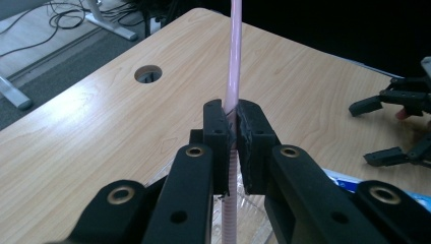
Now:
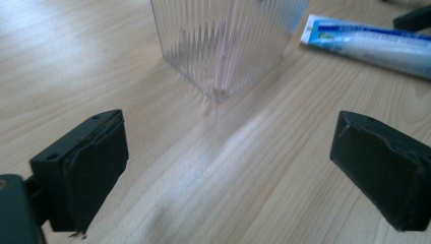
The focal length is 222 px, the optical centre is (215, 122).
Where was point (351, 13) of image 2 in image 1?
[325, 141]
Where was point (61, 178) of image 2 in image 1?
on the gripper
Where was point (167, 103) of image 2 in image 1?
out of view
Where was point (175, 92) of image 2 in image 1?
out of view
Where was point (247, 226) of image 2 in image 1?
out of view
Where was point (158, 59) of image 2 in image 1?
out of view
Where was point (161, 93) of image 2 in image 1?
out of view
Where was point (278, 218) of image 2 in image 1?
out of view
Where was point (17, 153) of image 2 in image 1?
out of view
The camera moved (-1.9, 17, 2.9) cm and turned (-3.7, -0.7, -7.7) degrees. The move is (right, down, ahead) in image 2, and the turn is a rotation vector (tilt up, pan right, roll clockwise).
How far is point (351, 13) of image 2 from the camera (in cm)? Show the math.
In image 1: (325, 141)
Lens distortion: small
With the camera's turn undone = (325, 141) rotated by (3.7, 0.7, 7.7) degrees = (325, 141)
Parallax in y = 141 - 13 = 128 px
Pixels from centre = 141 - 122 = 19 px
Depth = (focal length * move down - pixels from centre * move ahead) / parallax = (222 * 17 - 19 * 2.9) / 128 = (3774 - 55.1) / 128 = 3718.9 / 128 = 29.1 cm
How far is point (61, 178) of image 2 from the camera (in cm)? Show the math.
In image 1: it moves with the camera, so can't triangulate
Depth by eye: about 5.9 cm
